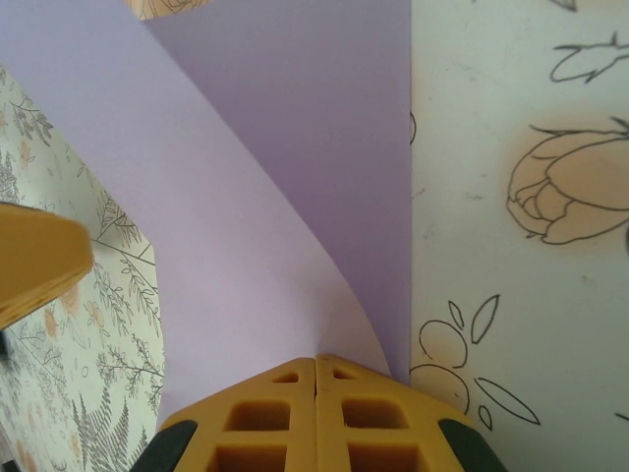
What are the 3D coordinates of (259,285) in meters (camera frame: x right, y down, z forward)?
(-0.015, 0.013, 0.102)

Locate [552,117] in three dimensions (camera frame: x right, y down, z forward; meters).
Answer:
(0.035, -0.017, 0.056)

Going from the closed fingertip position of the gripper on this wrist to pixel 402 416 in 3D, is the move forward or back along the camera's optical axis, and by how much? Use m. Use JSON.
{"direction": "back", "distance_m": 0.025}

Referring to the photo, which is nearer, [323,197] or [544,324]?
[544,324]

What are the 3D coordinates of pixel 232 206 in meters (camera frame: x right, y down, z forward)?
(-0.022, -0.008, 0.103)

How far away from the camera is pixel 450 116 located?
0.216 feet

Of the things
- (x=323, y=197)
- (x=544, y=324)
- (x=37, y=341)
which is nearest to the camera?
(x=544, y=324)

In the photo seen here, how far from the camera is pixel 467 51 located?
0.206ft

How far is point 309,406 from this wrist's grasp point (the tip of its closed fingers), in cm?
2.6

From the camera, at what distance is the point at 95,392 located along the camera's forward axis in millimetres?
206

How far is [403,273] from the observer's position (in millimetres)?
76

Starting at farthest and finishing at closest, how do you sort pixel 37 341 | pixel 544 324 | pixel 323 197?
1. pixel 37 341
2. pixel 323 197
3. pixel 544 324

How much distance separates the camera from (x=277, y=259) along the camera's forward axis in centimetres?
9.6

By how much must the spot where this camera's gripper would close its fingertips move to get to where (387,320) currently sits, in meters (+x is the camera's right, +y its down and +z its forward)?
(0.014, -0.017, -0.014)

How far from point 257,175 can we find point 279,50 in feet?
0.093

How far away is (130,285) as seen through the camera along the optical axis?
0.520 ft

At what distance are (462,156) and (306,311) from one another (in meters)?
0.050

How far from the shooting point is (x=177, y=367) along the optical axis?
14.0 cm

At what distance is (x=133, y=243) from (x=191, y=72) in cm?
7.7

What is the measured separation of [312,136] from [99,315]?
0.158 m

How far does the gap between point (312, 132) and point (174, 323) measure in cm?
9.0

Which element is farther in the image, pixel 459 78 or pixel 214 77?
pixel 214 77

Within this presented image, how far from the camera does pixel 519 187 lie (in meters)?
0.061

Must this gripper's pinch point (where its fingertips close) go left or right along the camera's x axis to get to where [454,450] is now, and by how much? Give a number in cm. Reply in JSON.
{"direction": "right", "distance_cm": 2.0}

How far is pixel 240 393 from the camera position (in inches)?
2.88

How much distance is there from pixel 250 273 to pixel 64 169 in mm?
142

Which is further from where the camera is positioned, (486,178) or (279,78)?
(279,78)
